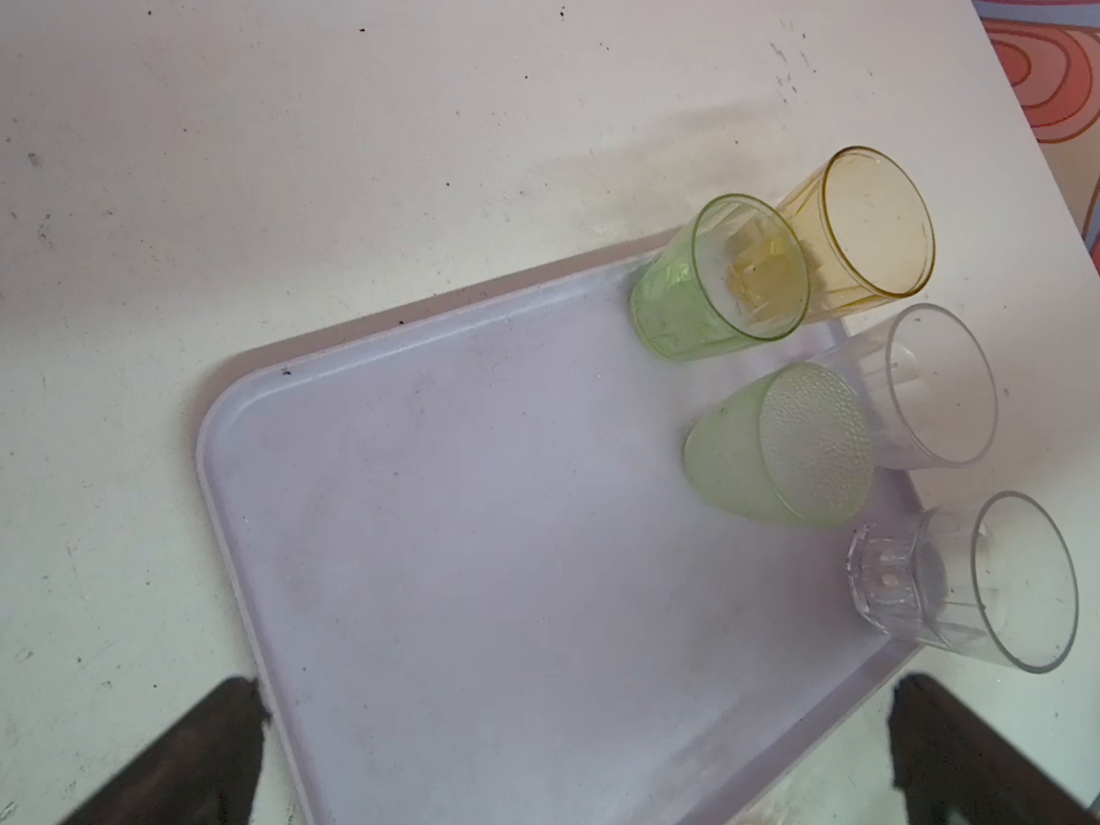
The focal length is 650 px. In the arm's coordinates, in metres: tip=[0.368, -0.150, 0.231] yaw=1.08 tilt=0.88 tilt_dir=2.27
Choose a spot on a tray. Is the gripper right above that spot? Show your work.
Tray: pixel (554, 655)
Where the gripper would land: (363, 634)
Gap right in the image: about 0.089 m
Gap up in the image: about -0.012 m
Image right, in the arm's axes = (cos(yaw), sin(yaw)) = (cos(1.08), sin(1.08)) = (0.471, 0.882)
Image up, in the arm's axes = (-sin(yaw), cos(yaw)) = (-0.882, 0.471)
Move = gap right * image right + gap up * image up = 0.089 * (0.471, 0.882) + (-0.012) * (-0.882, 0.471) = (0.053, 0.073) m
New position = tip + move = (0.368, -0.150) + (0.053, 0.073) = (0.421, -0.077) m
Length of the move = sqrt(0.053^2 + 0.073^2) = 0.090 m
Lined up (within 0.02 m)? 0.090 >= 0.02, so no
